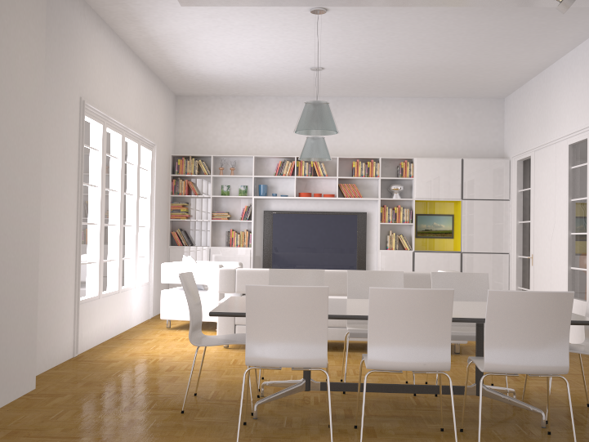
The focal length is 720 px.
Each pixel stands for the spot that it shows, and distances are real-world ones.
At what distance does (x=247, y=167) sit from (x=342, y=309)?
7.17 m

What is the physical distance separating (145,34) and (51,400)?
4.66m

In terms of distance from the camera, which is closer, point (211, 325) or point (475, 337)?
point (475, 337)

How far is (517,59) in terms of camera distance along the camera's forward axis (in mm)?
9238

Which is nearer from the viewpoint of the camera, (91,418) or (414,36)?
(91,418)

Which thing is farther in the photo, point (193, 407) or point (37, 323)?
point (37, 323)

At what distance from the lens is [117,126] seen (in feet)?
27.4

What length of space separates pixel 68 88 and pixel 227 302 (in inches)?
112

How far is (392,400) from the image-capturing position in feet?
17.7

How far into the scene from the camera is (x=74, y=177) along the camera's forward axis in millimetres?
6892

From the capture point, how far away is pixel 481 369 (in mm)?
4219

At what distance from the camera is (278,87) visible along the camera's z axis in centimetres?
1113

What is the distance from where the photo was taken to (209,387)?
5710 mm

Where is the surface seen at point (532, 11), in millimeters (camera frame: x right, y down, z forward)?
(2384, -2099, 7313)

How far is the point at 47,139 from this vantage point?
20.2ft

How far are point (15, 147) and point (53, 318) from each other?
1.93 metres

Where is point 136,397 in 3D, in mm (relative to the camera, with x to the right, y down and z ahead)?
(-1165, 1297, 5307)

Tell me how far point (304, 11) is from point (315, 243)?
4978 mm

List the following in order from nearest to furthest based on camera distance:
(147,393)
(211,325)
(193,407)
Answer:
(193,407), (147,393), (211,325)

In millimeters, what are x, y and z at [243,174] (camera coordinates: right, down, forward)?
(-829, -761, 11799)

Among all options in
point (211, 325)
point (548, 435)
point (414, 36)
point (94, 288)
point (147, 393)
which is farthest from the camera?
point (211, 325)

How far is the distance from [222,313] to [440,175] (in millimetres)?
7529

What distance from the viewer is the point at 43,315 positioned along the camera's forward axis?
615 centimetres
